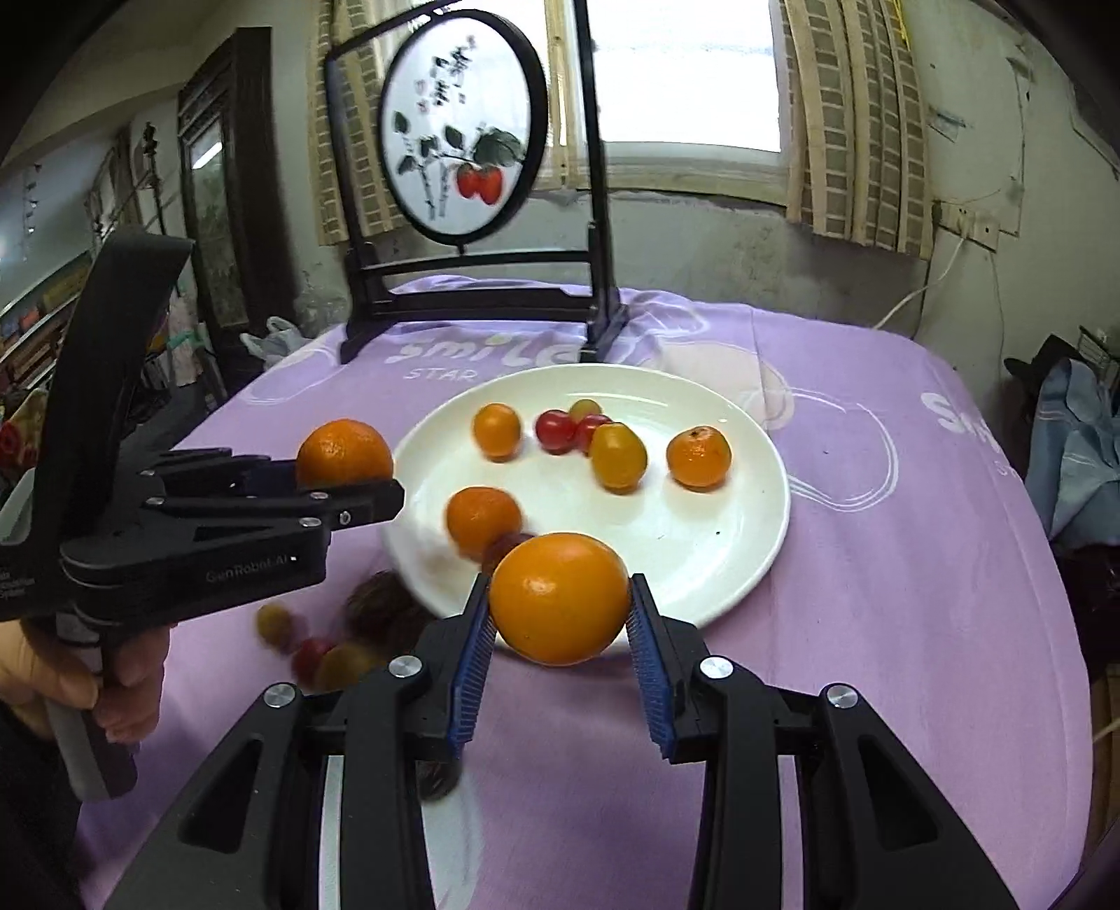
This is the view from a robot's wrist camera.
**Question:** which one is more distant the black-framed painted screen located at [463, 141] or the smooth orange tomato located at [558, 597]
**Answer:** black-framed painted screen

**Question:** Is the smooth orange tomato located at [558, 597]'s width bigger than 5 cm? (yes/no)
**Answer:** no

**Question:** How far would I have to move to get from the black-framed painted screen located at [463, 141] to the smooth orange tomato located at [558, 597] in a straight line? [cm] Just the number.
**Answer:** 46.4

